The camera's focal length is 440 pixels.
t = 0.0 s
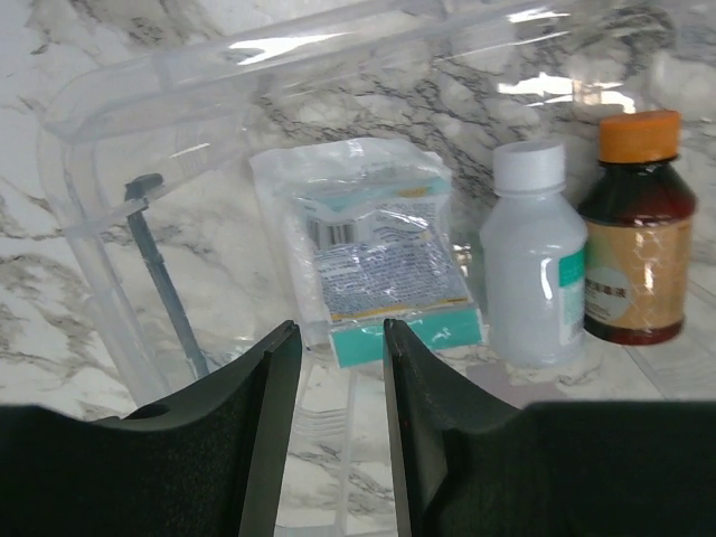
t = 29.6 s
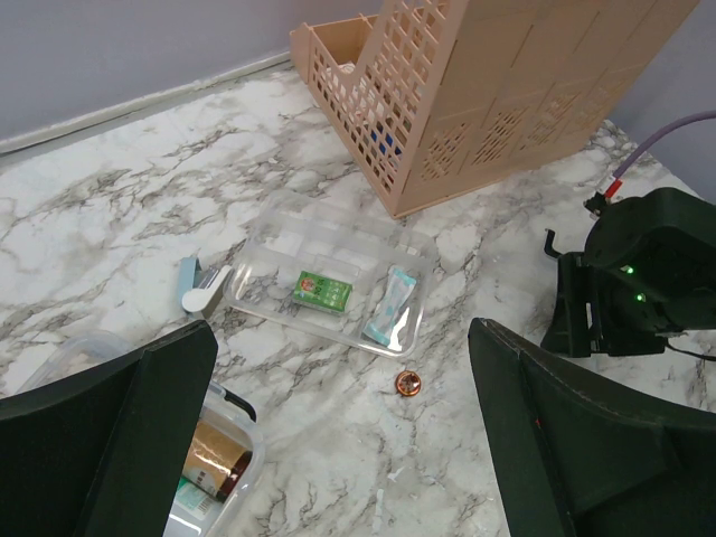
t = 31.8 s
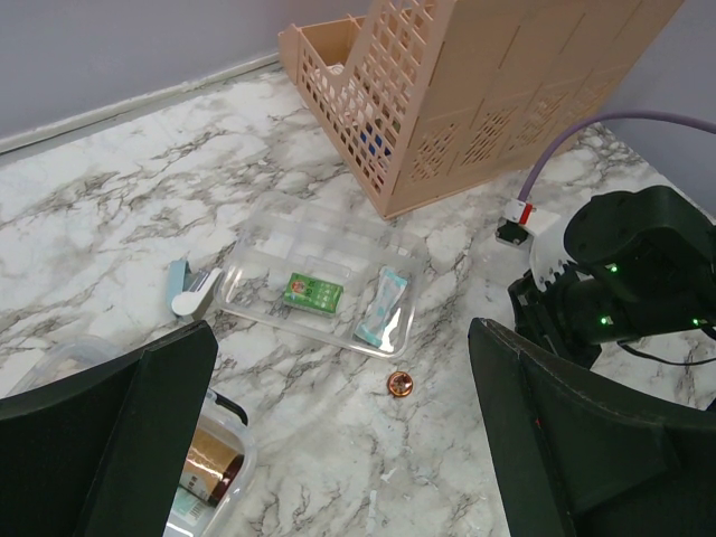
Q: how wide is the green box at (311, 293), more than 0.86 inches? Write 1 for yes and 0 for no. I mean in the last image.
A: 1
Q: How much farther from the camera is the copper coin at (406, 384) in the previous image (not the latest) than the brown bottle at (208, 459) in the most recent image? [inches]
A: 4.0 inches
